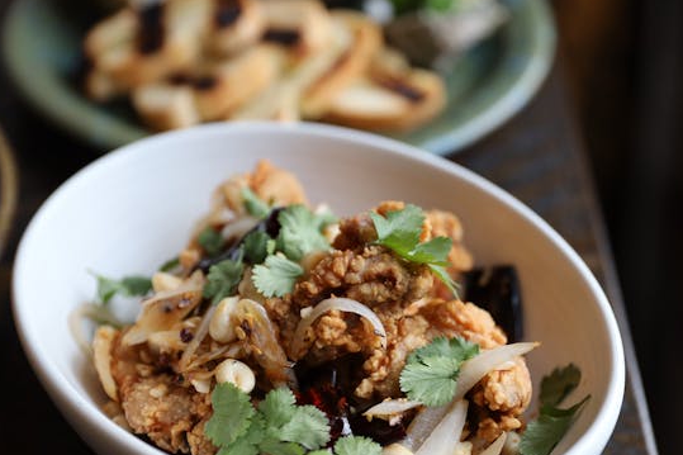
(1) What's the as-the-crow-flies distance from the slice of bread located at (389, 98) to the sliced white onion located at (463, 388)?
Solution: About 24 centimetres, straight-line.
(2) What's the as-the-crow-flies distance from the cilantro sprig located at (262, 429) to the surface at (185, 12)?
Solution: About 30 centimetres, straight-line.
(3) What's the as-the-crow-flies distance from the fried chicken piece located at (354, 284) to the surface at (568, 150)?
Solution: About 23 centimetres, straight-line.
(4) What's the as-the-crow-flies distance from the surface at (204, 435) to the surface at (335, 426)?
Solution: About 4 centimetres, straight-line.
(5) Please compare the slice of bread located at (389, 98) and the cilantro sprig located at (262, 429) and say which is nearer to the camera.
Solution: the cilantro sprig
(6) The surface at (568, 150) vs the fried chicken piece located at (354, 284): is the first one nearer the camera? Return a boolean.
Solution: False
